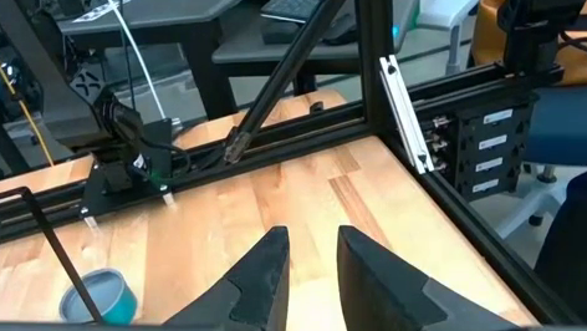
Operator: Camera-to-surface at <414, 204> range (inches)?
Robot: 17.8 inches
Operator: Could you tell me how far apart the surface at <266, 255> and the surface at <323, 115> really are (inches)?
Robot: 20.7 inches
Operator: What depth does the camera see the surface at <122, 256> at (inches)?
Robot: 18.1 inches
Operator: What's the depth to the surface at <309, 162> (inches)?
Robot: 21.6 inches
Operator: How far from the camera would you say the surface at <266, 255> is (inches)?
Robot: 3.3 inches
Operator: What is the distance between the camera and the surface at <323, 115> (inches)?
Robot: 23.6 inches
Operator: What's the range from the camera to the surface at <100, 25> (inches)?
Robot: 31.6 inches
